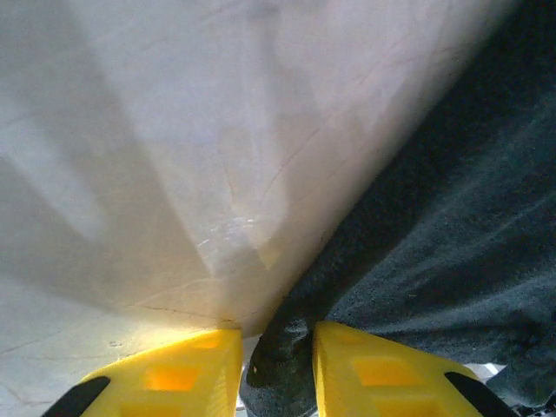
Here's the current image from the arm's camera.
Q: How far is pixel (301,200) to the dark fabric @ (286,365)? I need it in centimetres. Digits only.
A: 5.2
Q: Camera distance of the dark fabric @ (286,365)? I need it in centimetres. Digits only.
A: 8.9
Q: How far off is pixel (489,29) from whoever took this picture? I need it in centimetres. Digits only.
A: 5.0
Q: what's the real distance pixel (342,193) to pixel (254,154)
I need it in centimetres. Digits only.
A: 2.0
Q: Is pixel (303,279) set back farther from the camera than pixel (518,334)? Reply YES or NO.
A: NO
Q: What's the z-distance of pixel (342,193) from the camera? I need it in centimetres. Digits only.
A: 6.1
